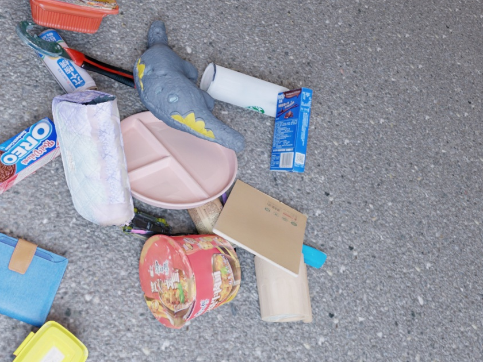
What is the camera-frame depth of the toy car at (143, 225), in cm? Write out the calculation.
Edge pixels: (131, 220), (170, 234)
Real span across the line of sight ~ 6.9 cm
Apparent span = sqrt((170 - 131)**2 + (234 - 220)**2) = 41 px
Focal length ~ 530 px
Depth = focal length * real span / apparent span = 530 * 6.9 / 41 = 89.2 cm
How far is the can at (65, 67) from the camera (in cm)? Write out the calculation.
Edge pixels: (40, 32), (84, 90)
Real span across the line of sight ~ 12.8 cm
Apparent span = sqrt((84 - 40)**2 + (90 - 32)**2) = 73 px
Depth = focal length * real span / apparent span = 530 * 12.8 / 73 = 92.9 cm
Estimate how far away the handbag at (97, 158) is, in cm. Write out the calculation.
Edge pixels: (82, 90), (105, 225)
Real span across the line of sight ~ 20.5 cm
Apparent span = sqrt((105 - 82)**2 + (225 - 90)**2) = 137 px
Depth = focal length * real span / apparent span = 530 * 20.5 / 137 = 79.3 cm
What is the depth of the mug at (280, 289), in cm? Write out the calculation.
Edge pixels: (301, 256), (301, 320)
Real span across the line of sight ~ 10.8 cm
Apparent span = 320 - 256 = 64 px
Depth = focal length * real span / apparent span = 530 * 10.8 / 64 = 89.4 cm
